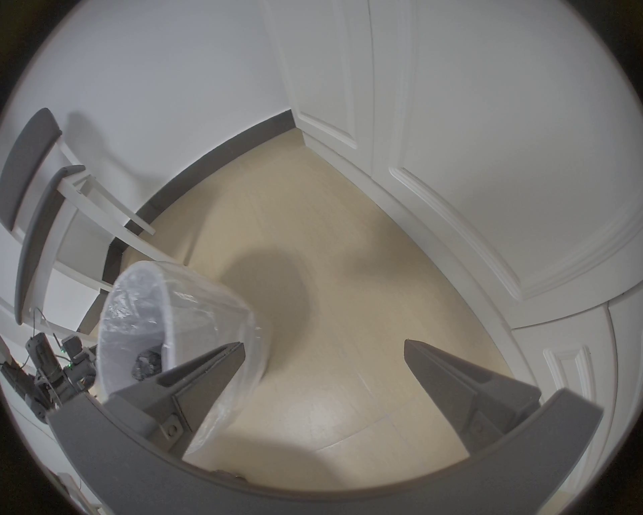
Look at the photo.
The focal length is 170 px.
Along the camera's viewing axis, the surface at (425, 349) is 7 cm out.
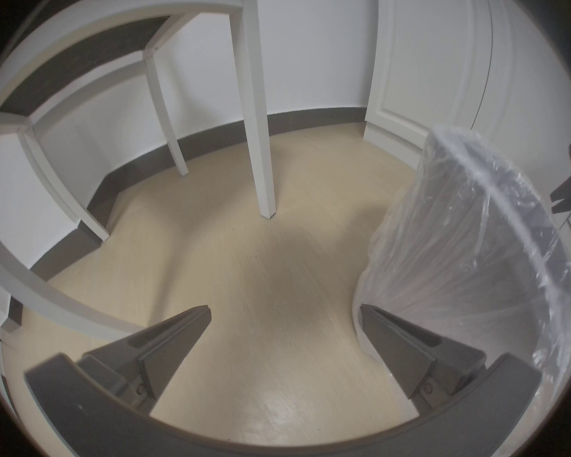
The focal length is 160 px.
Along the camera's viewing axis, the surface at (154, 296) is 24 cm out.
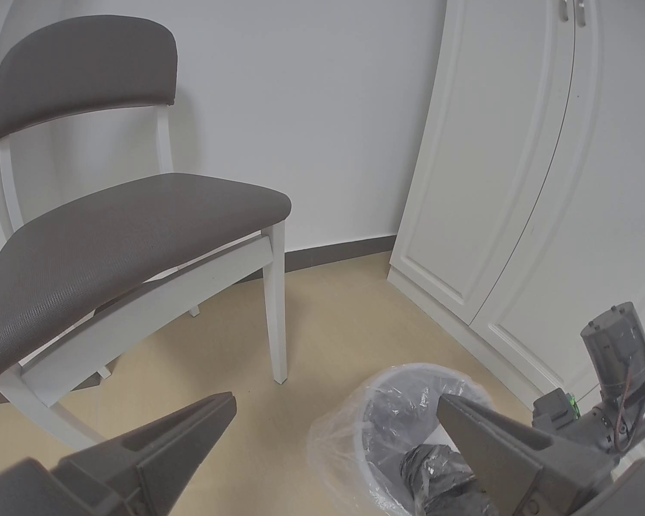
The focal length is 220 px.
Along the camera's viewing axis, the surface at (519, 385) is 45 cm out.
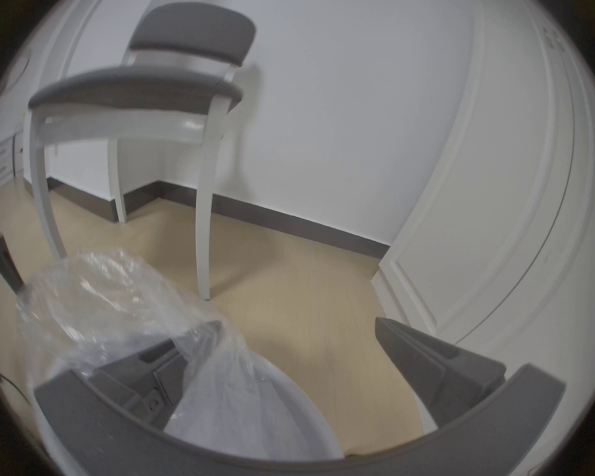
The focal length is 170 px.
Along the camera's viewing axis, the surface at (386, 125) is 54 cm out.
